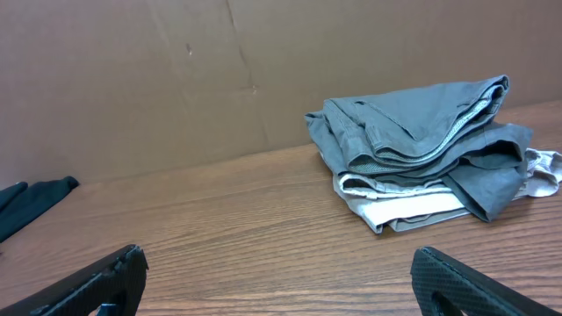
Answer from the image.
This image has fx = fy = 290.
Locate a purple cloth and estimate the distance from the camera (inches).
purple cloth not visible

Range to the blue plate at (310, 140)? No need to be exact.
no blue plate in view

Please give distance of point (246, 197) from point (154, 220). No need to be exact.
7 inches

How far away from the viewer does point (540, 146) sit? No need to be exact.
17 inches

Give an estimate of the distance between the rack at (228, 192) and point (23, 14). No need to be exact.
not visible

